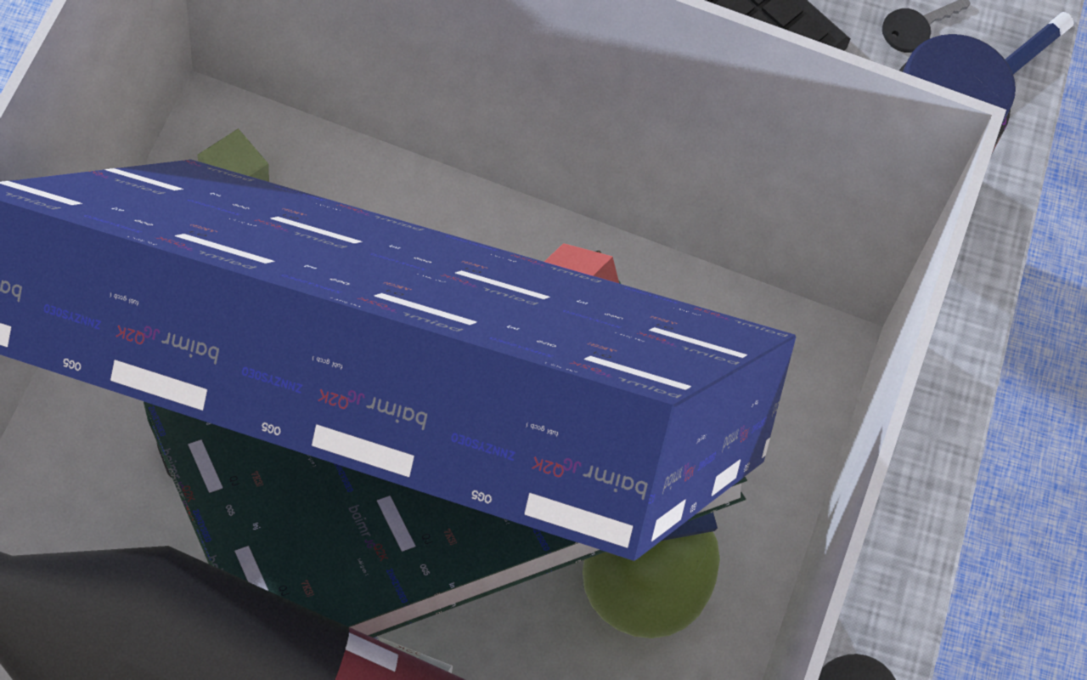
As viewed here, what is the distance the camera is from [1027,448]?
1967 mm

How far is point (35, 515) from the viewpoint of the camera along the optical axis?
1.125 meters

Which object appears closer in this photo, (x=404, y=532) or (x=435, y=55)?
(x=404, y=532)

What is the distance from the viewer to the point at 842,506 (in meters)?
1.028

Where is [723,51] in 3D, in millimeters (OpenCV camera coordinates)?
(81, -130, 1045)

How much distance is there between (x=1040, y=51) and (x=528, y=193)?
30.3cm

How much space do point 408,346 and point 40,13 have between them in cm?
133.6

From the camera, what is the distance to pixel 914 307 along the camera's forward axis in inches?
41.21

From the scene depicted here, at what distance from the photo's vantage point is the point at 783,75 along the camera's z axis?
3.426ft

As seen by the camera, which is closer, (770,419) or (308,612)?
(308,612)

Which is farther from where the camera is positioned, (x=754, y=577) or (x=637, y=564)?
(x=754, y=577)

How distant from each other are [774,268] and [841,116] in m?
0.156

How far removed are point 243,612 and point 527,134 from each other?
0.371 meters

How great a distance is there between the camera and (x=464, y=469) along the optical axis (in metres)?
0.820

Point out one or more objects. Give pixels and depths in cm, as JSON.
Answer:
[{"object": "key", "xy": [915, 25], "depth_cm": 129.0}]

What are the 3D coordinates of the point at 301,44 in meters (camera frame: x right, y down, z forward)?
(-0.122, -0.149, 1.173)

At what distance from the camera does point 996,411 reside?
1979mm

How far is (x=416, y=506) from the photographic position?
3.287 ft
